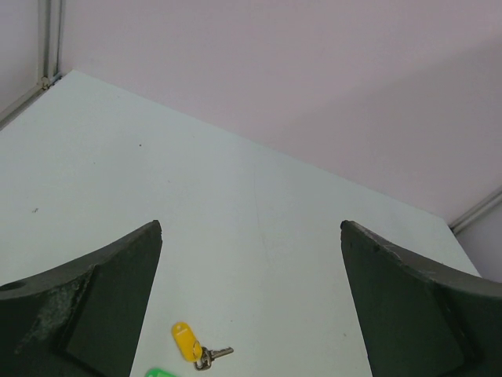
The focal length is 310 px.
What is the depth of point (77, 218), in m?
0.412
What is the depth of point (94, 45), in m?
0.612
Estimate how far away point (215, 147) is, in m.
0.677
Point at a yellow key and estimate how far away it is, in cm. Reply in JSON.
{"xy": [190, 349], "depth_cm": 35.5}
